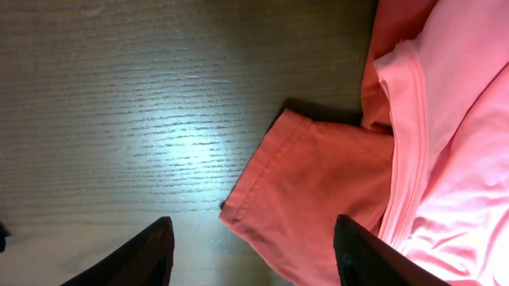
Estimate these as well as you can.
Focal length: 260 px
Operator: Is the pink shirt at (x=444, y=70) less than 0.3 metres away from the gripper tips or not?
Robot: Yes.
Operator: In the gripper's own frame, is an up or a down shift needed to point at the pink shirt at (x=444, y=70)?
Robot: Up.
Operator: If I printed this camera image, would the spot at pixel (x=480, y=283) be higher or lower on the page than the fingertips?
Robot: Lower.
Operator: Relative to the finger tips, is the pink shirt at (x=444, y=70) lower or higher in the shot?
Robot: Higher.
